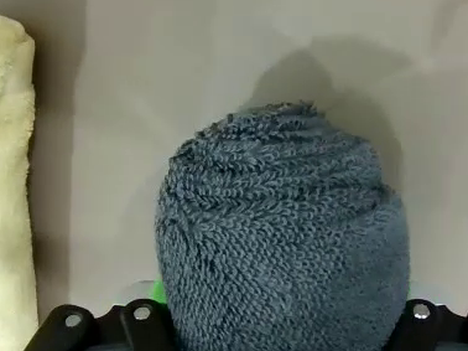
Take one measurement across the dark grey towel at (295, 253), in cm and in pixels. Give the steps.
True span ≈ 5.7 cm
Edges: (161, 269), (407, 241)
Span in pixels = √((407 − 161)² + (269 − 241)²) = 248 px
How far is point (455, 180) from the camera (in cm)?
15.7
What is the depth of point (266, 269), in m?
0.087
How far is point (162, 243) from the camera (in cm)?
9.7
